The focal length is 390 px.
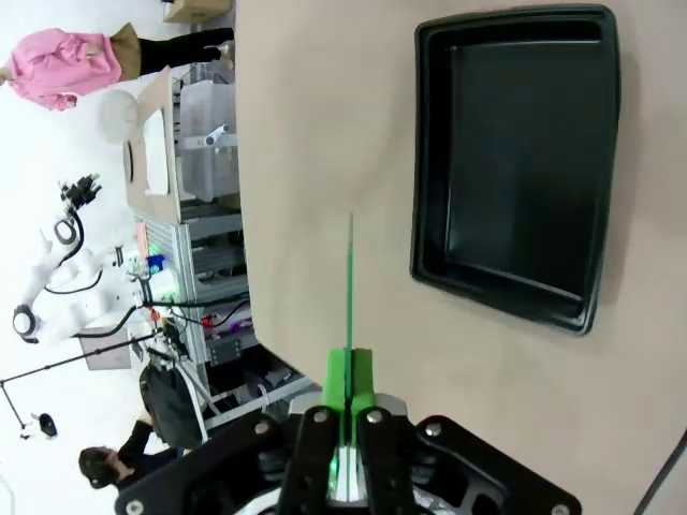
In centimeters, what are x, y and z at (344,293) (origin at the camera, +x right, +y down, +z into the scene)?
(0.2, 2.7, 40.8)

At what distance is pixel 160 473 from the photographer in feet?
0.26

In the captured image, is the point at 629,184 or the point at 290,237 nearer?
the point at 629,184

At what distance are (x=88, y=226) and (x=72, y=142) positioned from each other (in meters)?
0.61

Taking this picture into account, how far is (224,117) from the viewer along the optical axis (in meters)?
1.61

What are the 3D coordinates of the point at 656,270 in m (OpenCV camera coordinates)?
(0.185, 0.002, 0.172)

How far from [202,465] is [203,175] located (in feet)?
5.37

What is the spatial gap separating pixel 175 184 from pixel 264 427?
4.372 feet

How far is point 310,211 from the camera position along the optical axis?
1.386 ft

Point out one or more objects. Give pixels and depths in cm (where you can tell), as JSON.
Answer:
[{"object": "BCB", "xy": [351, 281]}, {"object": "bare tray", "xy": [526, 150], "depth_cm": 22.3}]

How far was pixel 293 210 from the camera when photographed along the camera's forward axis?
44.9 cm

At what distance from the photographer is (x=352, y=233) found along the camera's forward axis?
0.37 m

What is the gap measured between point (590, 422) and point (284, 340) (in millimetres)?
407

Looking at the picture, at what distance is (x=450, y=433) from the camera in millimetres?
99

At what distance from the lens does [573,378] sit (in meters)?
0.23

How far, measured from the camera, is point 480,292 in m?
0.25

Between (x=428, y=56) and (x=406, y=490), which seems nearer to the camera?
(x=406, y=490)

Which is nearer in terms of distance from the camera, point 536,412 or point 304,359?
point 536,412
